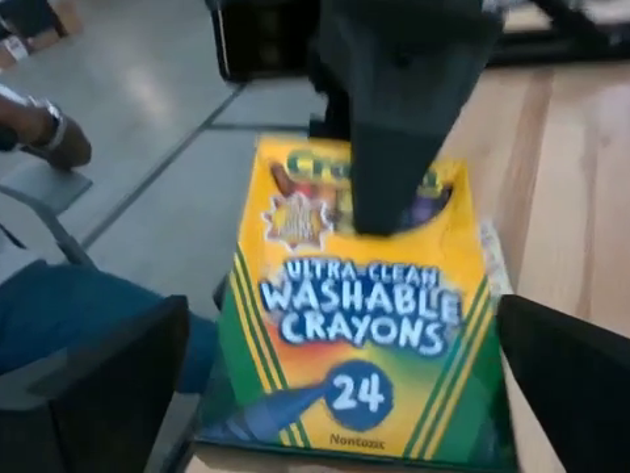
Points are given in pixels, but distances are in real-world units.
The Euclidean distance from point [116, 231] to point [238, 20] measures 2.01 m.
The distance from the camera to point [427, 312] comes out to 0.11 m.
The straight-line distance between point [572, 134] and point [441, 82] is 0.35 m.
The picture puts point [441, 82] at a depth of 0.15 m.
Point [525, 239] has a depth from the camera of 0.35 m.
